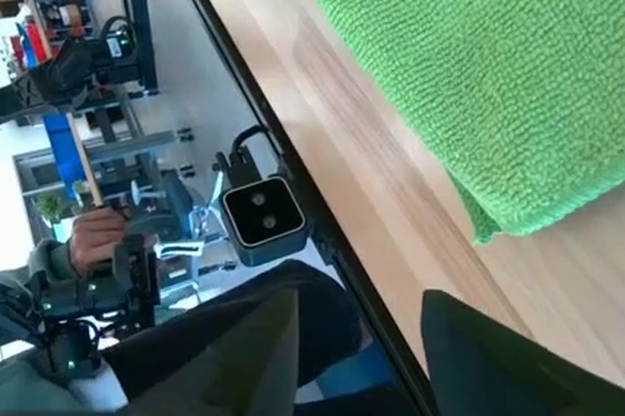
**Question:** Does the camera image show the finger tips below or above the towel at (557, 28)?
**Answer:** below

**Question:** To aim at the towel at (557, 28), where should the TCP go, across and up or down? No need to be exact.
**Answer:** 5 cm to the right, then 6 cm up

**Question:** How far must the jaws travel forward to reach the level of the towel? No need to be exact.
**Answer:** 4 cm

